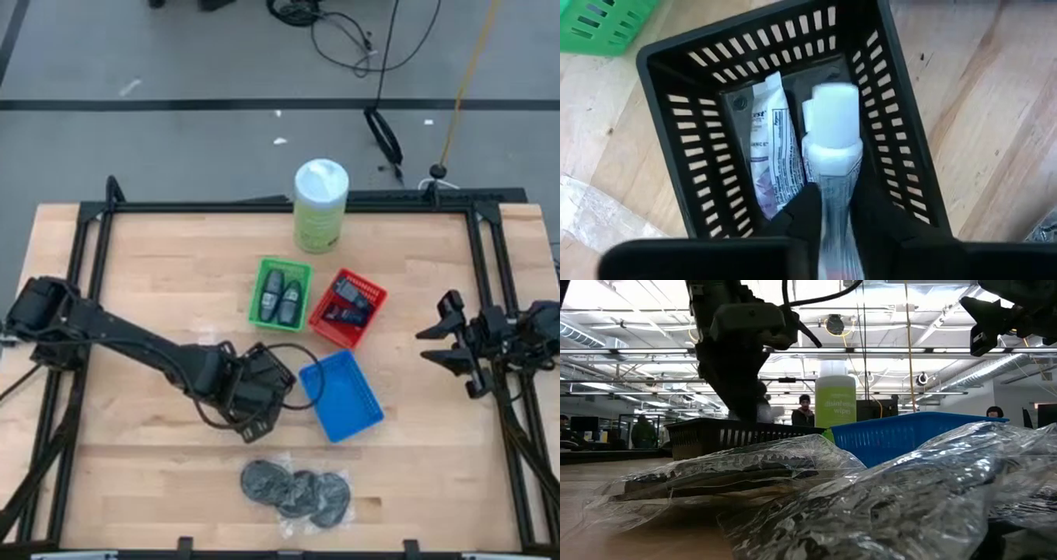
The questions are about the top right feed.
**Question:** Find the distance between the small white tube at column 835, row 183 and the camera. Tell me briefly.
**Answer:** The depth of the small white tube at column 835, row 183 is 94mm.

